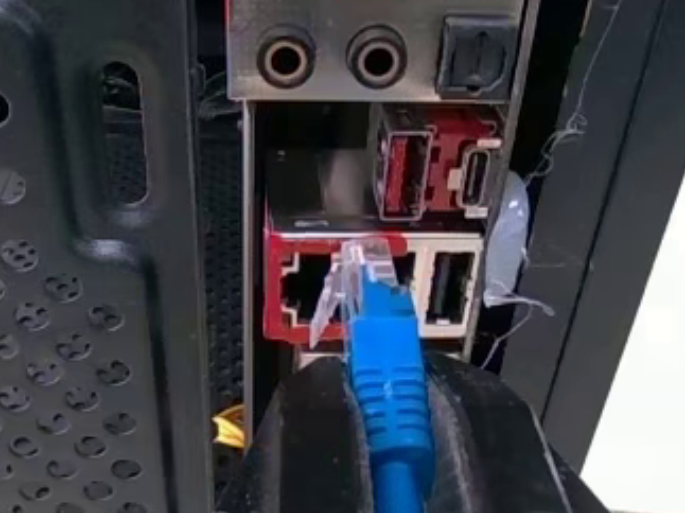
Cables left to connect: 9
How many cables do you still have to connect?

There are 9 cables left to connect.

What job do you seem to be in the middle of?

I seem to be plugging a network cable into a socket, or pulling it out of one.

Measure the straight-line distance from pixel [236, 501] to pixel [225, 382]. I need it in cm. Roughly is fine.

7 cm

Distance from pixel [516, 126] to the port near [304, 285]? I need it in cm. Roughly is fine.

4 cm

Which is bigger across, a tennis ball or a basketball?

A basketball is bigger across than a tennis ball.

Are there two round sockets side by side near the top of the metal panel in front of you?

Yes, there are.

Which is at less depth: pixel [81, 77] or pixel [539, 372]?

pixel [81, 77]

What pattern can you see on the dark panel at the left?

The dark panel has rows of small round holes in it.

